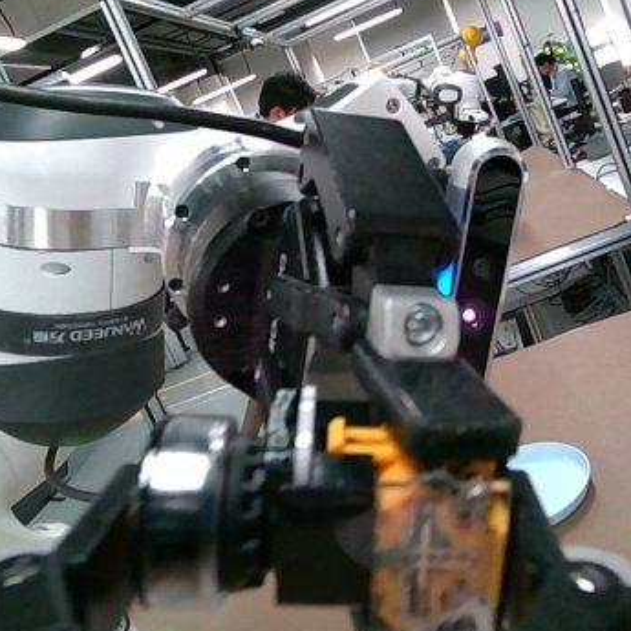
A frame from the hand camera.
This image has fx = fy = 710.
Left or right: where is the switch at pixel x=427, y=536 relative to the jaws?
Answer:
right
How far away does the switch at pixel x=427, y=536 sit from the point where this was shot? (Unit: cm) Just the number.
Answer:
11.9
